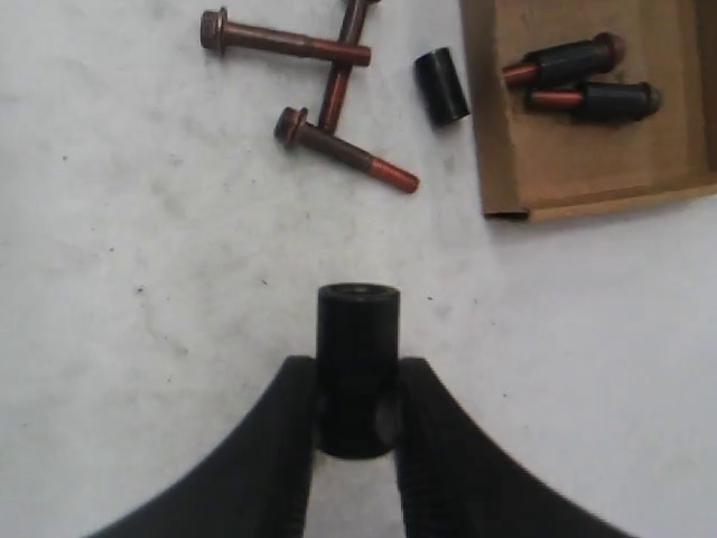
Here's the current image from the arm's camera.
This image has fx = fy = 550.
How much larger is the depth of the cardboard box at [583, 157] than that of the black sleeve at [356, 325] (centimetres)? 19
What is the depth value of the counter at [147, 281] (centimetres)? 24
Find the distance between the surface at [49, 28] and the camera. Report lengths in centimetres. 23
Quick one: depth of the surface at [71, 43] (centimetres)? 23
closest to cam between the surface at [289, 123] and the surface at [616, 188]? surface at [289, 123]
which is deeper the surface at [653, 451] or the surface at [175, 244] surface at [653, 451]
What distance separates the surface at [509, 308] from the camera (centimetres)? 29
